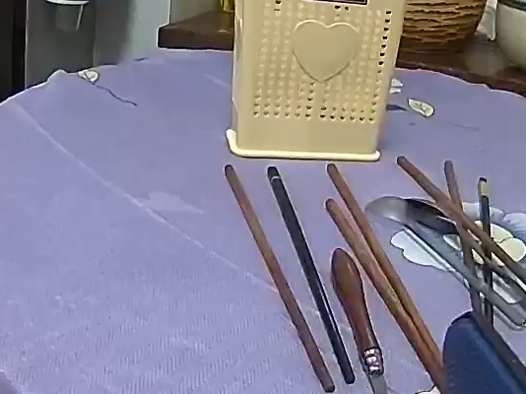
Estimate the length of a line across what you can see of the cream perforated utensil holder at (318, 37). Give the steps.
True span ≈ 13.5 cm
Opposite edges: (234, 60), (394, 67)
Apparent span = sqrt((394 - 234)^2 + (67 - 60)^2) = 160 px
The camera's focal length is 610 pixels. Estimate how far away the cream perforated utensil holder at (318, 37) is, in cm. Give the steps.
Distance = focal length * true span / apparent span = 610 * 13.5 / 160 = 51.5 cm
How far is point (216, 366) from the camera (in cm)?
26.2
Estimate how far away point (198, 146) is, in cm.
52.1
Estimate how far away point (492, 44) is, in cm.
118.1
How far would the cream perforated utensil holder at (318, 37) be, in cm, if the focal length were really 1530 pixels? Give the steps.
Distance = focal length * true span / apparent span = 1530 * 13.5 / 160 = 129.1 cm
